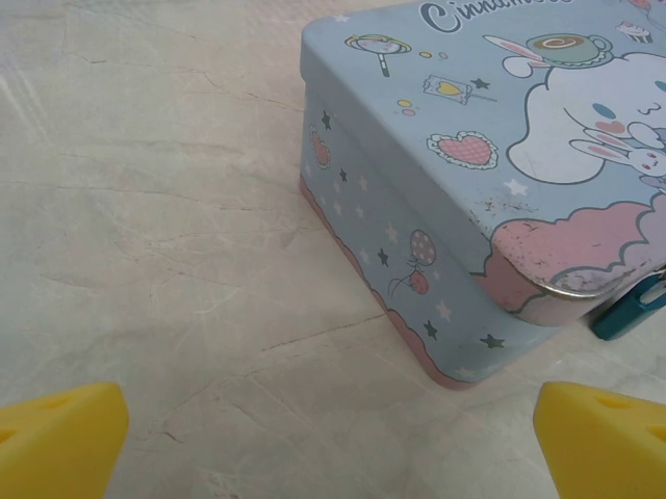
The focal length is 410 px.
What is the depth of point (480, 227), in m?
0.10
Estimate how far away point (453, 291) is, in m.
0.12
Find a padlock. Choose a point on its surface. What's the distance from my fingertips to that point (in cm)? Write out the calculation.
Where the fingertips would meet: at (330, 405), depth ≈ 9.3 cm
Padlock: at (630, 311), depth ≈ 15.4 cm
Forward = object depth - fingertip depth = 15.4 - 9.3 = 6.1 cm
Right of the fingertips ≈ 11.5 cm
Down from the fingertips ≈ -1.2 cm
Distance = √(forward² + right² + down²) = √(6.1² + 11.5² + (-1.2)²) = 13.1 cm
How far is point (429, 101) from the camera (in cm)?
12.5
